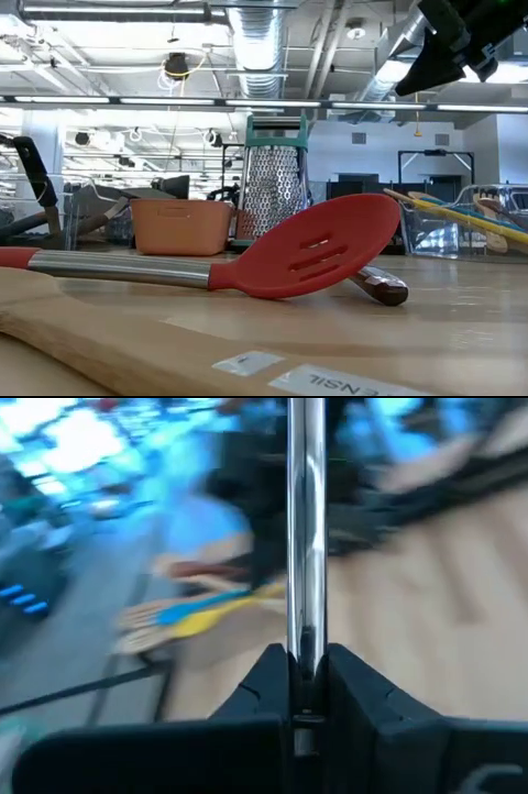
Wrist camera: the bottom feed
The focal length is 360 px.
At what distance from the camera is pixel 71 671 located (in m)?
2.524

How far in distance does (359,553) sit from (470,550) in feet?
0.554

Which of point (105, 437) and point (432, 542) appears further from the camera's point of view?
point (105, 437)

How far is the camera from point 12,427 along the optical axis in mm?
3641

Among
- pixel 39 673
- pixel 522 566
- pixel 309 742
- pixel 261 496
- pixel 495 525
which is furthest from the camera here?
pixel 39 673

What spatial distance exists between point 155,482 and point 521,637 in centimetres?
405.8

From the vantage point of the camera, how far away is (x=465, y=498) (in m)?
0.542

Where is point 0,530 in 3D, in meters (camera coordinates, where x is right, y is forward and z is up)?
(-2.522, 3.492, 0.627)

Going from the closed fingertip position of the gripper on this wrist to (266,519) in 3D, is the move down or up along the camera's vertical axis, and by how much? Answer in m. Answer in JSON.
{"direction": "up", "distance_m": 0.084}

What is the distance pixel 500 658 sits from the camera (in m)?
0.384

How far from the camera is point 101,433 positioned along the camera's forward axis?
3.727m

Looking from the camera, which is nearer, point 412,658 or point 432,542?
point 412,658

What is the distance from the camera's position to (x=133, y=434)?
375.1cm

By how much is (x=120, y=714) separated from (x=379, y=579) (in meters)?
1.869

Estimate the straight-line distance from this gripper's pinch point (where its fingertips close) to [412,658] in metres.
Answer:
0.375

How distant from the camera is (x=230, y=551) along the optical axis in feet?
2.589

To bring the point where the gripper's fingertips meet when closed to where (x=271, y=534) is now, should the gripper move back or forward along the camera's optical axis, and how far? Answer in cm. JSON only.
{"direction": "forward", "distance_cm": 19.3}

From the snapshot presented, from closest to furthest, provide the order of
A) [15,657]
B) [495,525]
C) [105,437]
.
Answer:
[495,525], [15,657], [105,437]

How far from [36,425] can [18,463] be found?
465mm

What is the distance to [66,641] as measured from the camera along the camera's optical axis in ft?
9.282

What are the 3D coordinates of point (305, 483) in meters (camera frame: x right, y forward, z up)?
(0.012, 0.106, 0.033)

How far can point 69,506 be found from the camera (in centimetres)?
400.3

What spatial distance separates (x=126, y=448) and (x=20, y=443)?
104.3 centimetres

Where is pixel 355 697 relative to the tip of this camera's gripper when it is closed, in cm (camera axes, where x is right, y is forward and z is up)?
(0.4, -3.6, -0.1)

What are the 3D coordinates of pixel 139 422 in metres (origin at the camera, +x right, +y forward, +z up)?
(-1.274, 3.692, 1.773)

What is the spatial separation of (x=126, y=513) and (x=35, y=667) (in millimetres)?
1920

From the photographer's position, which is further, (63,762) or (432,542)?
(432,542)
